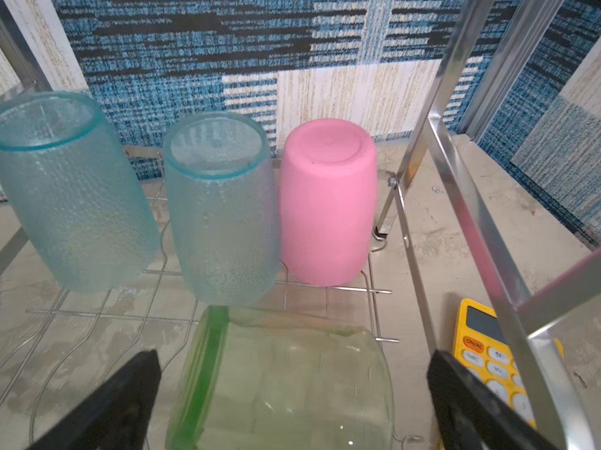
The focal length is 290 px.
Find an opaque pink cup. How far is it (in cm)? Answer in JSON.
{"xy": [328, 196], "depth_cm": 17.3}
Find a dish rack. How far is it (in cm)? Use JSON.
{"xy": [596, 290], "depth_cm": 9.7}
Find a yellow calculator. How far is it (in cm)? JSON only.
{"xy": [480, 349], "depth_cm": 24.9}
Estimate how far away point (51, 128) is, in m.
0.159
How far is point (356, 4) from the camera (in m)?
0.342
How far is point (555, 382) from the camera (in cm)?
10.8
